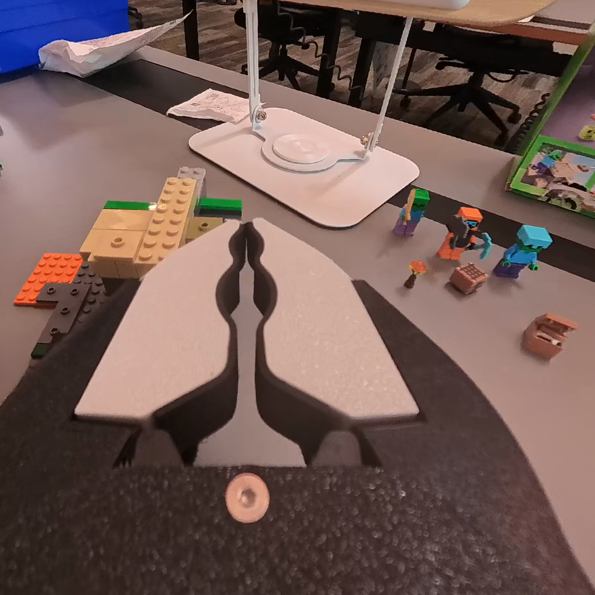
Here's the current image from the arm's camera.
How much is the distance from the tan bricks at column 150, row 236 to pixel column 260, row 168? (Unit: centimeters)
24.3
does pixel column 260, row 168 exceed 24 centimeters in distance from the camera
Yes or no?
yes
closest to cam between pixel column 263, row 273 and the tan bricks at column 150, row 236?
pixel column 263, row 273
How far away does pixel column 132, row 259 sit from the point where this was shot? (Unit: centimeters)
13.4
